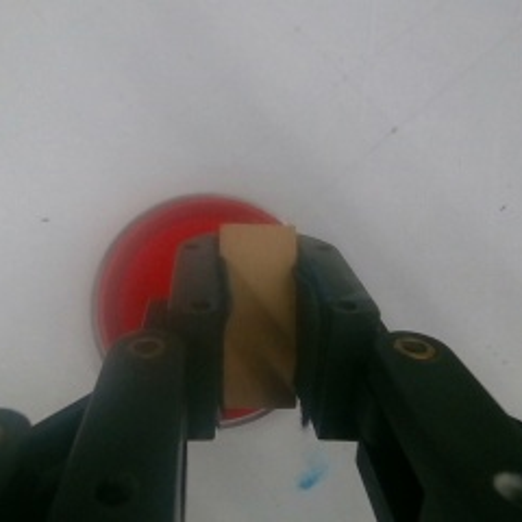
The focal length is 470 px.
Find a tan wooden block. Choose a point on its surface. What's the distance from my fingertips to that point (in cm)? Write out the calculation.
Where the fingertips would meet: pixel (251, 288), depth ≈ 11.2 cm
Tan wooden block: pixel (259, 338), depth ≈ 9.2 cm
Ahead = object depth - fingertip depth = 9.2 - 11.2 = -2.0 cm
Right of the fingertips ≈ 0.0 cm
Down from the fingertips ≈ 0.9 cm
Total distance = sqrt(ahead^2 + right^2 + down^2) = sqrt((-2.0)^2 + 0.0^2 + 0.9^2) = 2.2 cm
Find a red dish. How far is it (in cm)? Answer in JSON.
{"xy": [146, 272], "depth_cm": 16.3}
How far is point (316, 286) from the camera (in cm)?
8.4
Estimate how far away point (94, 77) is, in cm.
19.2
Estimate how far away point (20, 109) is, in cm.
18.7
